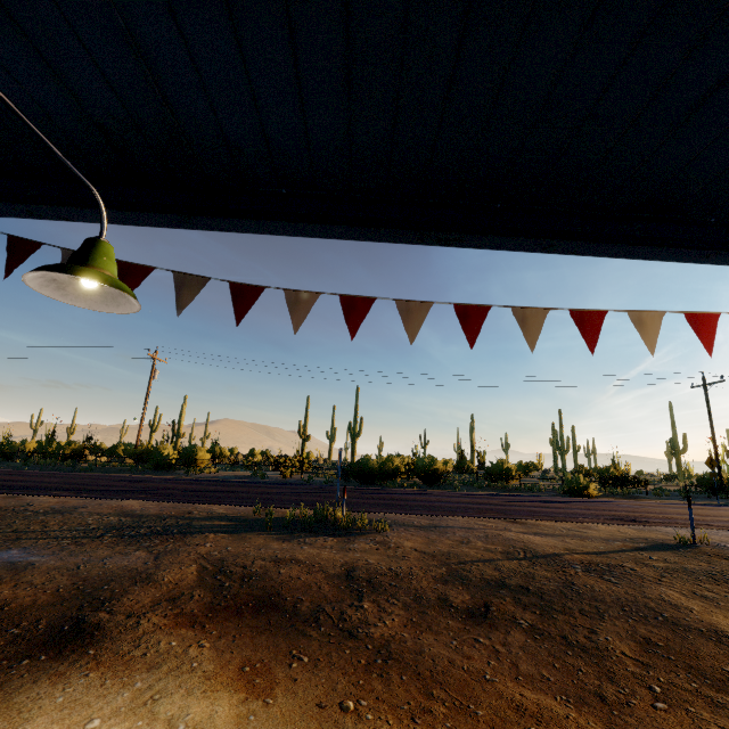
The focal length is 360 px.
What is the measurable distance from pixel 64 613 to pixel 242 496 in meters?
8.91

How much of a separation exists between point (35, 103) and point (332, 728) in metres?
5.00

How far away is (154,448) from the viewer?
2481 centimetres

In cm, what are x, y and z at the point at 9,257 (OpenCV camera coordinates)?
(-313, -94, 321)

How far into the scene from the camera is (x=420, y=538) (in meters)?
7.90

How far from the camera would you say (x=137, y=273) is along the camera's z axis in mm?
3234

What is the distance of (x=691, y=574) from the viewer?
635 cm

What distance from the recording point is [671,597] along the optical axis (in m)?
5.24

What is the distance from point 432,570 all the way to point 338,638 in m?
2.60

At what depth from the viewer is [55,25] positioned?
2.17 m

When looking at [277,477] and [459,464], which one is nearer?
[277,477]

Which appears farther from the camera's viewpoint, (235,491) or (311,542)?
(235,491)

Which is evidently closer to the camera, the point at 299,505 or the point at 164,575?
the point at 164,575

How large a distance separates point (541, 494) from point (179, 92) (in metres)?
22.6

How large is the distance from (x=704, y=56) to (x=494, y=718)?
4646 millimetres

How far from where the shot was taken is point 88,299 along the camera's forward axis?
2098 mm

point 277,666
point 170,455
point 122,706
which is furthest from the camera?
point 170,455

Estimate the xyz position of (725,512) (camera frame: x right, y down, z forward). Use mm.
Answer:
(15106, 6181, 15273)

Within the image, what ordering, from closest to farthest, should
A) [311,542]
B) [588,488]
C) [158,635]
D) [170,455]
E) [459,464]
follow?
1. [158,635]
2. [311,542]
3. [588,488]
4. [170,455]
5. [459,464]

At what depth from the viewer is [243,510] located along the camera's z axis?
10047 millimetres

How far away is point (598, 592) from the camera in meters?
5.24

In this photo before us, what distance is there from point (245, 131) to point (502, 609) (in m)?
5.86

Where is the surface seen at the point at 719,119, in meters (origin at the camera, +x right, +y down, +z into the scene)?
(2.41, -1.67, 2.48)
